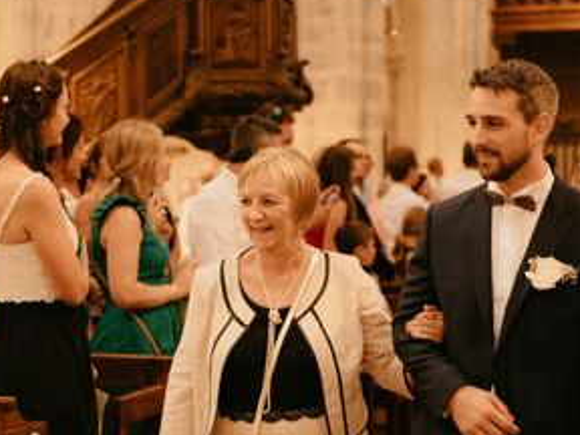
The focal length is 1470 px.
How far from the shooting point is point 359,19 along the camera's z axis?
52.1ft

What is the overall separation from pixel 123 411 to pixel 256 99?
674 centimetres

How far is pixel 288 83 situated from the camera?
10954mm

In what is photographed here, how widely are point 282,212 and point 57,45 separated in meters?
7.80

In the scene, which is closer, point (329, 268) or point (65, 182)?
point (329, 268)

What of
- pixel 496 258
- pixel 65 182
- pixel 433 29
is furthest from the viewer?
pixel 433 29

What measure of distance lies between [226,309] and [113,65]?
711cm

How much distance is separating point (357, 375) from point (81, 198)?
8.68 feet

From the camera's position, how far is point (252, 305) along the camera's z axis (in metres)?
3.51

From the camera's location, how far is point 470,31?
21.1 metres

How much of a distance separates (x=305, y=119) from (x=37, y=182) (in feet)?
39.0

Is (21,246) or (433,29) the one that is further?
(433,29)

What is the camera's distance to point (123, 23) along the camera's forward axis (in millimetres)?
10382

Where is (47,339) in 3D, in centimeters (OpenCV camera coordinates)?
(-68, 34, 412)

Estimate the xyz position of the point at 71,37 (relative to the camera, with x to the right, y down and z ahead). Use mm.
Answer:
(-1639, -1352, 10992)

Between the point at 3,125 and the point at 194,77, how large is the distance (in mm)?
6638

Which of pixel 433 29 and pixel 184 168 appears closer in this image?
pixel 184 168

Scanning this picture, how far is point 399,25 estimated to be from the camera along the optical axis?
21455mm

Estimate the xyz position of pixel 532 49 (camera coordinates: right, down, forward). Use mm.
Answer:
(3851, -2669, 23382)

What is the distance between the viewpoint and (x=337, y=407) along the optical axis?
3.45 meters

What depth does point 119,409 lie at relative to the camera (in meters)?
4.34

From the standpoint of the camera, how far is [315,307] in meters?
3.48

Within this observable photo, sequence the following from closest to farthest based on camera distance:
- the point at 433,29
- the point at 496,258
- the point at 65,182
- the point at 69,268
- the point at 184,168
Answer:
1. the point at 496,258
2. the point at 69,268
3. the point at 65,182
4. the point at 184,168
5. the point at 433,29
